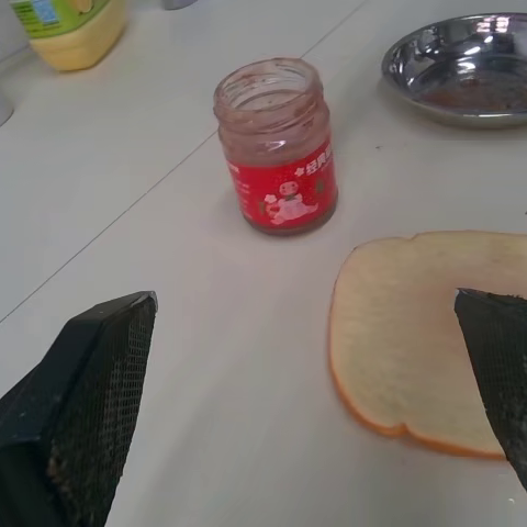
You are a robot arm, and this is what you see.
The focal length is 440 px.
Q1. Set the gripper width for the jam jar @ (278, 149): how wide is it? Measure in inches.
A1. Looks like 2.0 in.

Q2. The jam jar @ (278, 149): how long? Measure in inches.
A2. It's about 3.5 in long.

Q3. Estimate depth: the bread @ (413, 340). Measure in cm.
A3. 17.7 cm.

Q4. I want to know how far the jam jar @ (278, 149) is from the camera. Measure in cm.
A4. About 20.2 cm from the camera.

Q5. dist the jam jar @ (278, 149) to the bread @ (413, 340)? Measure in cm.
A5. Around 10.4 cm.

